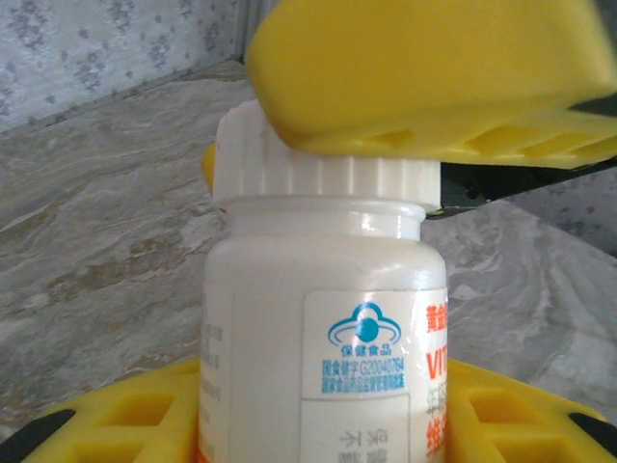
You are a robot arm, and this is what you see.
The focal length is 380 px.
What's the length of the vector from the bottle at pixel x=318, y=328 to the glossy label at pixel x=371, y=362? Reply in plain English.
The distance from the bottle at pixel x=318, y=328 to the glossy label at pixel x=371, y=362 is 0.4 inches.
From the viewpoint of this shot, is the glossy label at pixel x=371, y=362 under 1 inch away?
No
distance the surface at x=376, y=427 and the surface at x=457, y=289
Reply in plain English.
Going straight from the surface at x=376, y=427 to the surface at x=457, y=289 covers 15.5 inches.
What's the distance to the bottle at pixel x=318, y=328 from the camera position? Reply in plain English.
From where the picture was taken, the bottle at pixel x=318, y=328 is about 2.1 inches away.
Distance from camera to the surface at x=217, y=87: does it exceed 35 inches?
No
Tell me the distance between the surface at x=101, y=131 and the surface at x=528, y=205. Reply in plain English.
The surface at x=101, y=131 and the surface at x=528, y=205 are 25.4 inches apart.
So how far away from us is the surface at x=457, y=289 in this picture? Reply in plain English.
The surface at x=457, y=289 appears at a camera distance of 16.4 inches.
